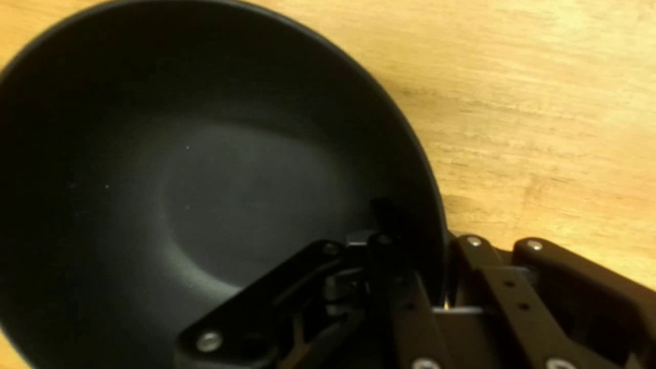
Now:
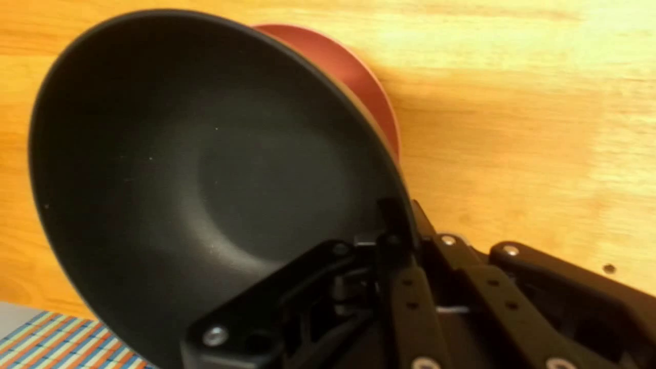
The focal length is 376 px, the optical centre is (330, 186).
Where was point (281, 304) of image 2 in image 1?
on the gripper
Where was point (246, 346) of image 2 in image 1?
on the gripper
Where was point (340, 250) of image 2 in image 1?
on the gripper
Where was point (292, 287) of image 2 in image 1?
on the gripper
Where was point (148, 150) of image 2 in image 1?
moved
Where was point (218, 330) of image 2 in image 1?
on the gripper
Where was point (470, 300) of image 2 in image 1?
on the gripper
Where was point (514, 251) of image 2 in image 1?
on the gripper
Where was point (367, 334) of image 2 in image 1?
on the gripper
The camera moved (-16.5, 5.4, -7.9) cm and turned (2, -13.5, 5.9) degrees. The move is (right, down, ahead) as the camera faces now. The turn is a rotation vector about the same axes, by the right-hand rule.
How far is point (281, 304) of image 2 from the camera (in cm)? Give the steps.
In image 1: it moves with the camera, so can't triangulate
Depth by eye: about 9.5 cm
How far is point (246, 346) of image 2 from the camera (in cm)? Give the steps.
In image 1: it moves with the camera, so can't triangulate
Depth by eye: about 8.5 cm
